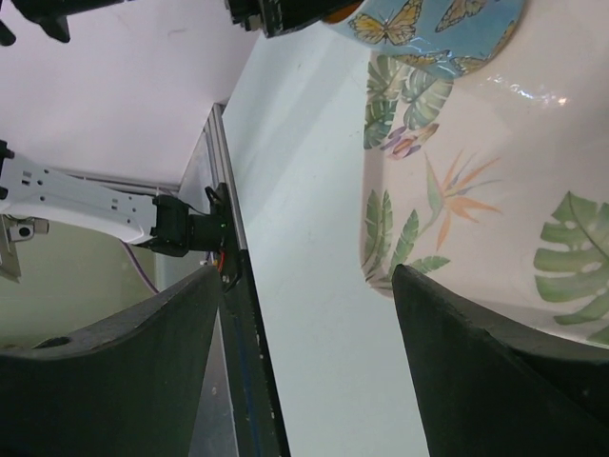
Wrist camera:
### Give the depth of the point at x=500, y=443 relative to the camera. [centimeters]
7.3 centimeters.

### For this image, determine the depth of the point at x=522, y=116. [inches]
9.4 inches.

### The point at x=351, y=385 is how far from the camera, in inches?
14.2 inches.

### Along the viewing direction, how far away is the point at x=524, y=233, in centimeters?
23.3 centimeters.

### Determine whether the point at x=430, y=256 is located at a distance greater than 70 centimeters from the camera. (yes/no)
No.

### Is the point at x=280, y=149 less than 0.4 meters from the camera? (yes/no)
No.

